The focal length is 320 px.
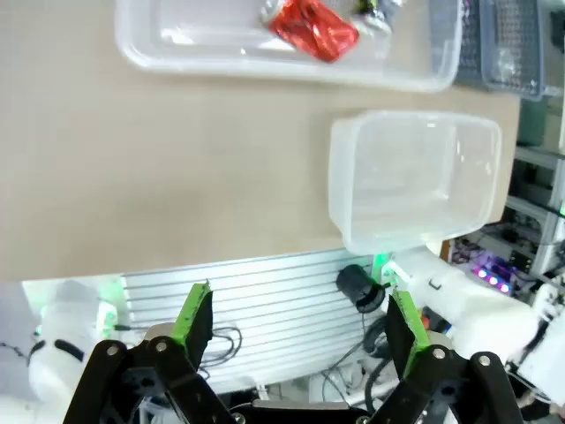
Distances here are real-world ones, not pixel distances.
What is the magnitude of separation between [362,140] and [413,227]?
183 millimetres

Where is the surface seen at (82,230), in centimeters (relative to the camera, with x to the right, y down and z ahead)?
(-29.4, 2.0, 40.8)

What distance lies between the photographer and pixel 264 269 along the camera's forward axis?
700mm

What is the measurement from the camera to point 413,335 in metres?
0.105

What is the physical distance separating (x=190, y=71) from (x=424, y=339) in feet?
1.352

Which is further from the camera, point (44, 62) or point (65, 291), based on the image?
point (65, 291)

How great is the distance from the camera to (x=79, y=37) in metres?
0.320

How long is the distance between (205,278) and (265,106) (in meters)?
0.391

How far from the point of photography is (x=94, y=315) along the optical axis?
0.530m

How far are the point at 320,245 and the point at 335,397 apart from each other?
1.936 feet

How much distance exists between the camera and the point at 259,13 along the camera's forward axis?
1.268ft

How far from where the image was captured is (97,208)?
0.406m

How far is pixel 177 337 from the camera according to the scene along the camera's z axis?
100mm

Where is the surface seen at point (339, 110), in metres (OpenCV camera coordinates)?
(0.088, -0.164, 0.474)

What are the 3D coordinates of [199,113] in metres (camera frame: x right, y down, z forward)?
(-0.113, -0.141, 0.412)

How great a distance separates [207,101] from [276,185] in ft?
0.536

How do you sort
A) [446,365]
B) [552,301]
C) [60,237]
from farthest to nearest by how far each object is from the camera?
[552,301]
[60,237]
[446,365]

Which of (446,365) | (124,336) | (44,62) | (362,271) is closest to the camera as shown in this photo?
(446,365)

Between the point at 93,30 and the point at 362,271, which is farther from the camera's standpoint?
the point at 362,271

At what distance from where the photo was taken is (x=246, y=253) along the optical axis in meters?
0.506

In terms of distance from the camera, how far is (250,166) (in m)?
0.461

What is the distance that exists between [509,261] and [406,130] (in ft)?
4.841

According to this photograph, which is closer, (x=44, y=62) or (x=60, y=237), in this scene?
(x=44, y=62)
